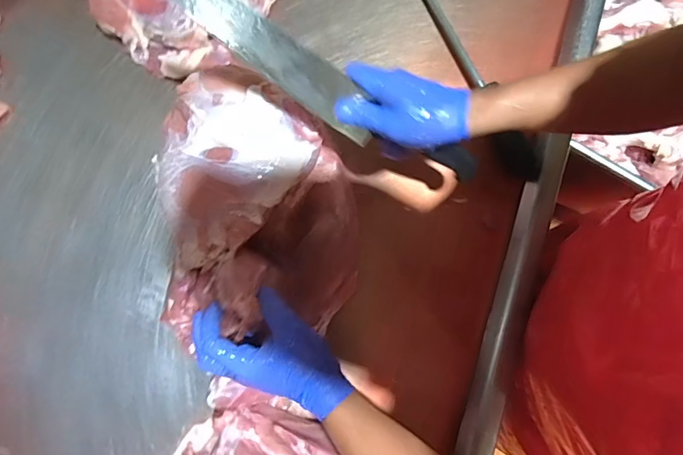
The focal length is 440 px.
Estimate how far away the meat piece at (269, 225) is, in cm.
48.9
